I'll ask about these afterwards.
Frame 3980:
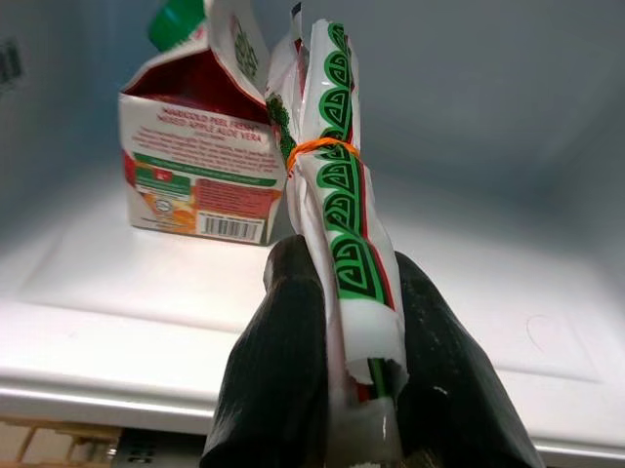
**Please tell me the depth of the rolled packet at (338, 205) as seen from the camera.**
7.6 cm.

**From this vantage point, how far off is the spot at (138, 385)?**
13.5 cm.

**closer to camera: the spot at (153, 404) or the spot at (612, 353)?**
The spot at (153, 404).

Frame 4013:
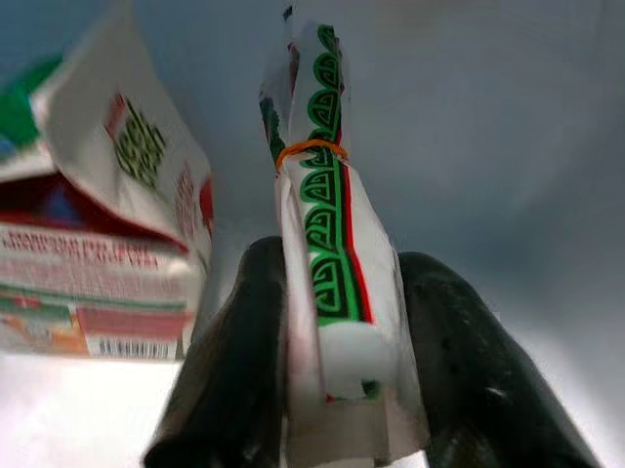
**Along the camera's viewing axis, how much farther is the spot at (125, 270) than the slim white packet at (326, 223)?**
2.1 cm.

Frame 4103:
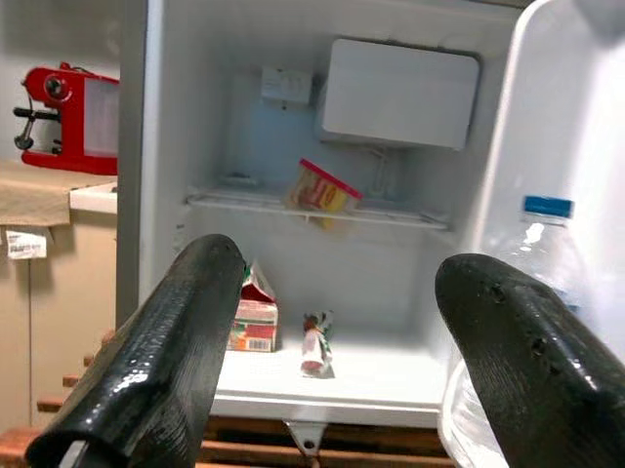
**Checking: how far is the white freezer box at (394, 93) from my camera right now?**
44.5 cm.

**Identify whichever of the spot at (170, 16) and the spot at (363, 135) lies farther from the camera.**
The spot at (363, 135).

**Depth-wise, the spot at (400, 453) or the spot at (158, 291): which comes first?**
The spot at (158, 291).

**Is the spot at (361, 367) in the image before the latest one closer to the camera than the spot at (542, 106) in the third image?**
Yes.

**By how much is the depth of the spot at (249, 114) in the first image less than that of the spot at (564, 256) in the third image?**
13.4 cm.

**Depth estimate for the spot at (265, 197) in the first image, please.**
16.1 cm.

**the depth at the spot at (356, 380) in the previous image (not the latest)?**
6.1 cm.

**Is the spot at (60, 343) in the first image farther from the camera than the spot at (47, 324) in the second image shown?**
Yes.

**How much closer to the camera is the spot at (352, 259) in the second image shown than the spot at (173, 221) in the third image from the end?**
10.7 cm.

